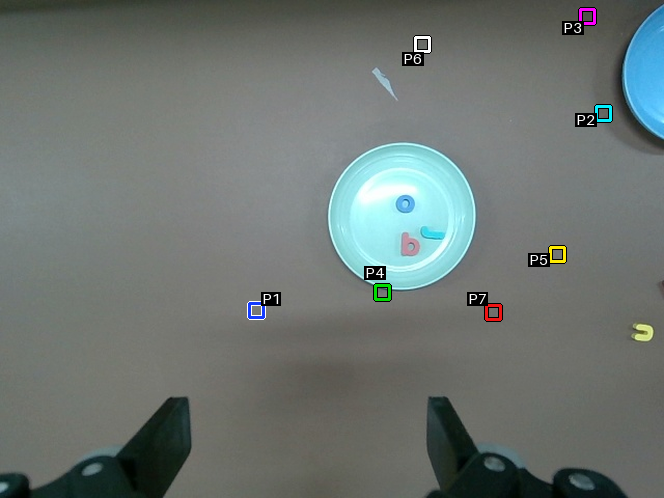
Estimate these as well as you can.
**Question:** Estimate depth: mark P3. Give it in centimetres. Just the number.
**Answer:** 54.3

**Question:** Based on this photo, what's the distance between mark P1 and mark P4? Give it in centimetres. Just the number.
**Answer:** 18.2

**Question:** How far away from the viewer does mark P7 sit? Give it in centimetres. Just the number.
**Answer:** 56.7

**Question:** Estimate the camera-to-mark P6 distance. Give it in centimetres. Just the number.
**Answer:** 55.2

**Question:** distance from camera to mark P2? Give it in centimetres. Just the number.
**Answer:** 54.9

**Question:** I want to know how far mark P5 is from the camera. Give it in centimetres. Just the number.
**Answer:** 56.1

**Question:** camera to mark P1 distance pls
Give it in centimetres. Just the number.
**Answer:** 57.8

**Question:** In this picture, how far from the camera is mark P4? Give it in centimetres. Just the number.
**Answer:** 57.1

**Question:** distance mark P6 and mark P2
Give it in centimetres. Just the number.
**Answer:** 26.7

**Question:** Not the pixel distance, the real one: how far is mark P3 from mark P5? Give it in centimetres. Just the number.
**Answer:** 32.7

